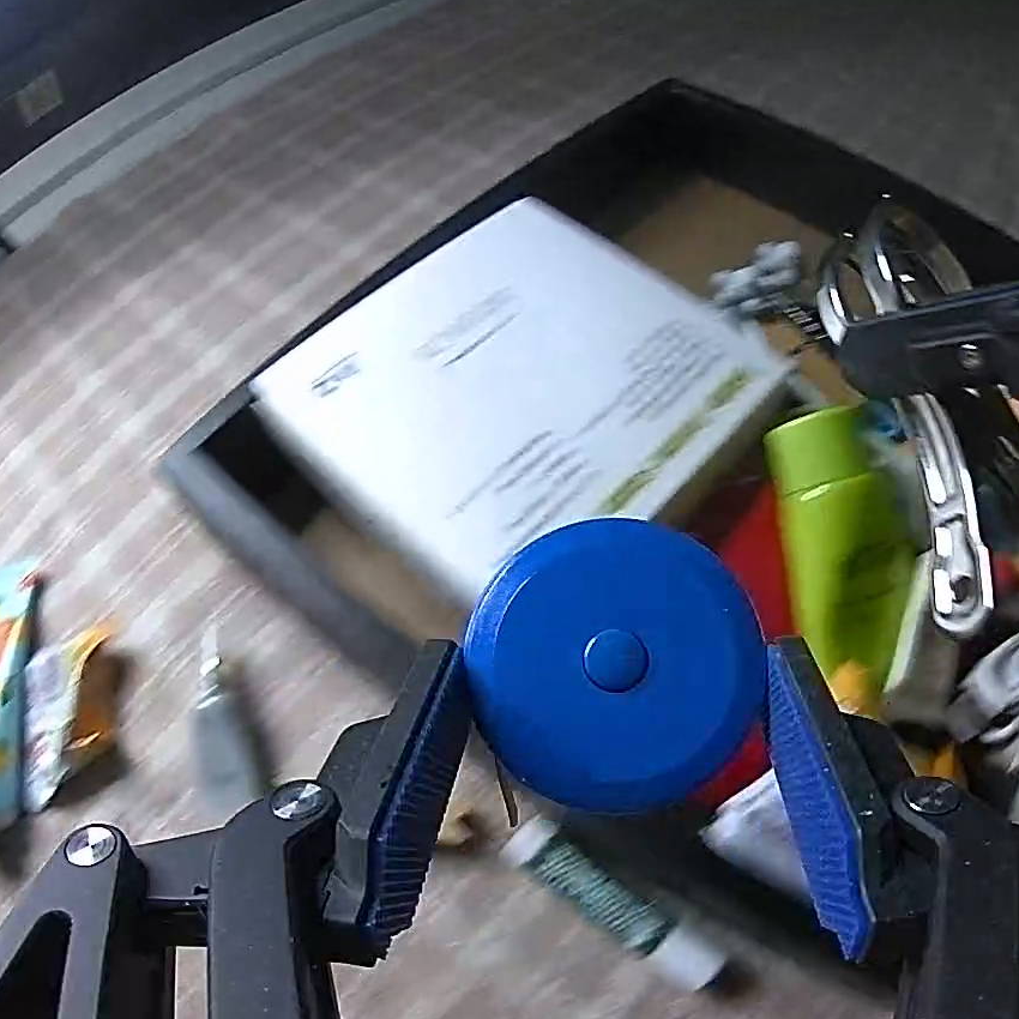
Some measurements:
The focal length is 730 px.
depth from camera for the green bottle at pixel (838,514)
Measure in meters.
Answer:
Approx. 0.19 meters
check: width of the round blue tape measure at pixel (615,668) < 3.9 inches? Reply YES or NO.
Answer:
YES
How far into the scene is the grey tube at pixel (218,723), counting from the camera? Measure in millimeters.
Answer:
Approx. 196 millimeters
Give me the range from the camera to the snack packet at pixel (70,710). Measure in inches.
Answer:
Approx. 7 inches
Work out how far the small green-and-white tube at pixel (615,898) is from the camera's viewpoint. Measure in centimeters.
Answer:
Approx. 18 centimeters
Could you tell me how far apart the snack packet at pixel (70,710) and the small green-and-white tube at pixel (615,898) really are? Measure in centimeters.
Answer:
Approx. 19 centimeters
